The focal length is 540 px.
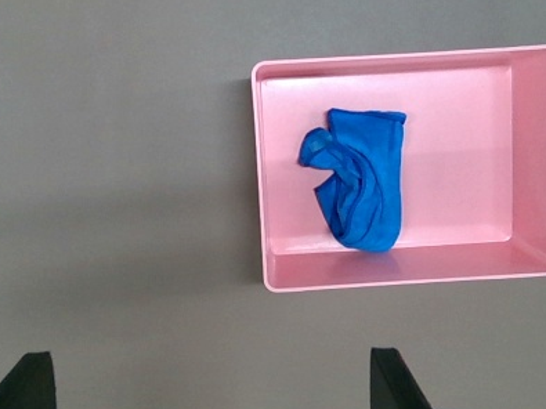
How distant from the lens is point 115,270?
667 mm

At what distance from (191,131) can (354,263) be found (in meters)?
0.25

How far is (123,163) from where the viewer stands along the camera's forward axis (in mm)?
640

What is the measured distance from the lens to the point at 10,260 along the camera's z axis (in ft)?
2.17

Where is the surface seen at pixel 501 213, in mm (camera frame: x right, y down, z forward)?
(278, 10, 667)

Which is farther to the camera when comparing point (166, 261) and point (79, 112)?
point (166, 261)

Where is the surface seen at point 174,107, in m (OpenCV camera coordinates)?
(-0.118, -0.117, 0.629)

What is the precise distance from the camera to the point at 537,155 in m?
0.61

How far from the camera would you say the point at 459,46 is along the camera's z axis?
626 millimetres

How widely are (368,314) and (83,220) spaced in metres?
0.37

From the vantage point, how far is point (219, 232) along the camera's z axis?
2.171ft

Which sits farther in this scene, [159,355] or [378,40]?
[159,355]

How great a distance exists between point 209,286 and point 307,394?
7.49 inches

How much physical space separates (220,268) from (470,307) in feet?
1.04

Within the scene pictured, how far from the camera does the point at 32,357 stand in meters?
0.15

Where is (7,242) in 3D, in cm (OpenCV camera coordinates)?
(-33.1, 4.7, 65.5)

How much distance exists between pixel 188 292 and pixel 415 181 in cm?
31.1

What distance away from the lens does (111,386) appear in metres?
0.70

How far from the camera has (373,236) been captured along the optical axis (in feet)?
2.13

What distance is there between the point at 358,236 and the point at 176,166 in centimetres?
23.4
